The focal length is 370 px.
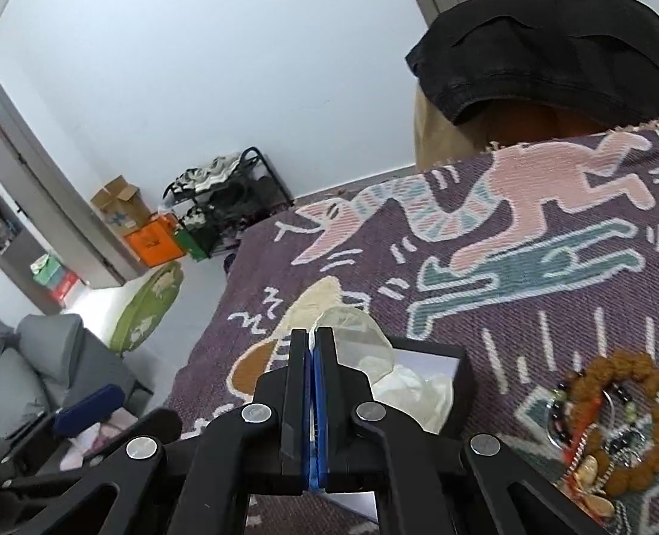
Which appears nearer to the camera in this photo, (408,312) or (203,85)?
(408,312)

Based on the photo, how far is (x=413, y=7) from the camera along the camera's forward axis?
3.956ft

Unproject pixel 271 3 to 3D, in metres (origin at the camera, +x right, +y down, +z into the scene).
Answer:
(-0.234, -1.139, 1.281)

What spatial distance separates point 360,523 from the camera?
8.13 inches

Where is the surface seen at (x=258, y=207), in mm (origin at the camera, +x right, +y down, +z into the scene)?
(-362, -309, 1850)

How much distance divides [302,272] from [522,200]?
0.26 meters

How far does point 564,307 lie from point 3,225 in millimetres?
4077

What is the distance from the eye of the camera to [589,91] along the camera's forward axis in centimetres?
40.1

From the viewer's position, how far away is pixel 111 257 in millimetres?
2511

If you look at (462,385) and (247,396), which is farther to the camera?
(247,396)

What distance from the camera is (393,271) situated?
0.37 m

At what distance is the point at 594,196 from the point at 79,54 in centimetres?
242.6

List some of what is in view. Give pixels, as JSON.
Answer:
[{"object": "clear plastic bag", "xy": [358, 343]}]

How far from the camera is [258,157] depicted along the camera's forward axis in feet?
5.93

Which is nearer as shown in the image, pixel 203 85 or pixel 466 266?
pixel 466 266

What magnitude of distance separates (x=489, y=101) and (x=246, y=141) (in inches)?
61.55

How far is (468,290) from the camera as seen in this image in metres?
0.31

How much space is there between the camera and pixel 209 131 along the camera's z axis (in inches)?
71.47
